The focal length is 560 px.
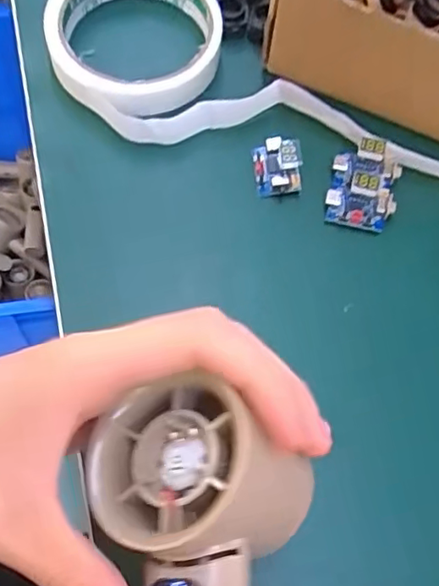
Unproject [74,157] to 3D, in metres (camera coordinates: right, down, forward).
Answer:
(-0.076, -0.063, 0.316)

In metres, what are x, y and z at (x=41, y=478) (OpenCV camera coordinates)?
(-0.054, 0.057, 0.158)

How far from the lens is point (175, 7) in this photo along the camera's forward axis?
1.223 feet

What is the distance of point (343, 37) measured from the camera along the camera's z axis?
310mm

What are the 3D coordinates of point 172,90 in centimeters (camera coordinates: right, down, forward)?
(-2.5, -9.5, 32.2)

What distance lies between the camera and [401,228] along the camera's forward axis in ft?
1.00

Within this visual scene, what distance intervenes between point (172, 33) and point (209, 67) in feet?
0.19

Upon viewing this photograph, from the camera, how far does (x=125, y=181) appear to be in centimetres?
31.5

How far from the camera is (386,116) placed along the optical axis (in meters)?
0.34

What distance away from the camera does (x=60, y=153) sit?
0.32 m

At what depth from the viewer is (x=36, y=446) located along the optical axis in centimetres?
16.1

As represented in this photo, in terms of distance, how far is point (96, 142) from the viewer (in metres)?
0.32

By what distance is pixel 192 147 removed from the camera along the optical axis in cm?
32.6
